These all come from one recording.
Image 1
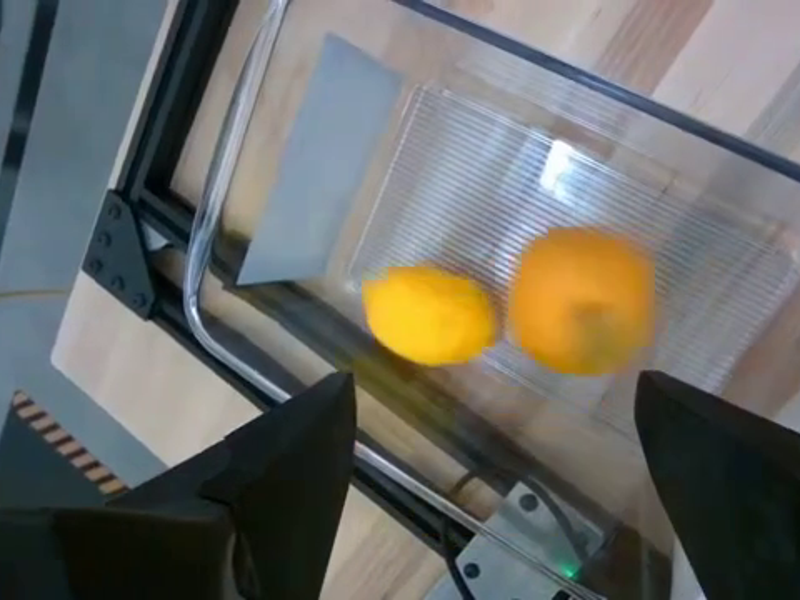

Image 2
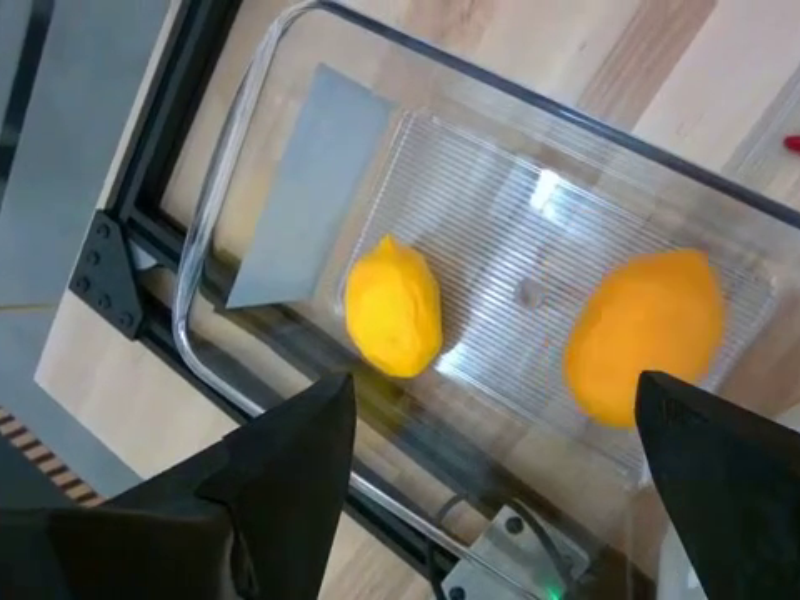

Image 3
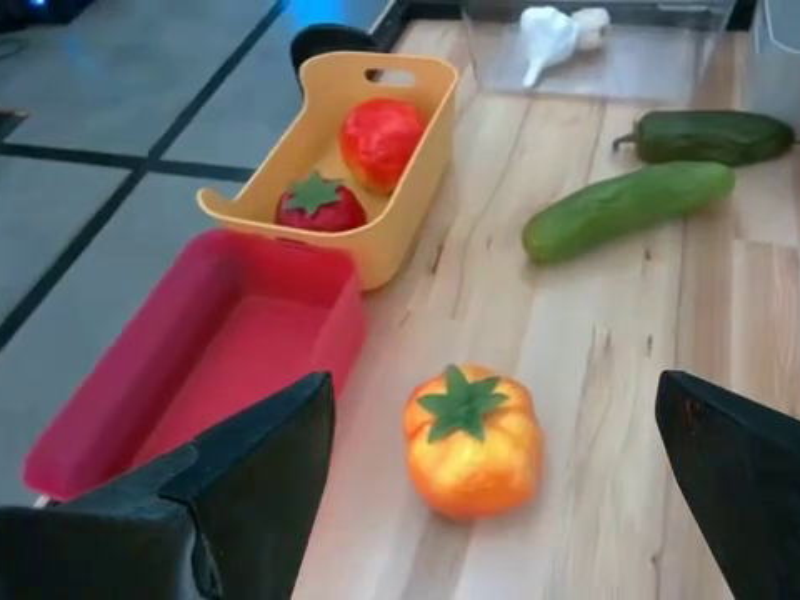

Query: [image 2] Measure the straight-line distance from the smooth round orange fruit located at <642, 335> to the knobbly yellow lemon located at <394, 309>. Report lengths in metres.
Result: ~0.112 metres
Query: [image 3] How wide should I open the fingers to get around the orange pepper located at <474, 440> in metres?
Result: ~0.069 metres
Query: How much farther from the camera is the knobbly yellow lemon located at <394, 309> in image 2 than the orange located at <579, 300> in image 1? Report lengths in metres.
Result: 0.045 metres
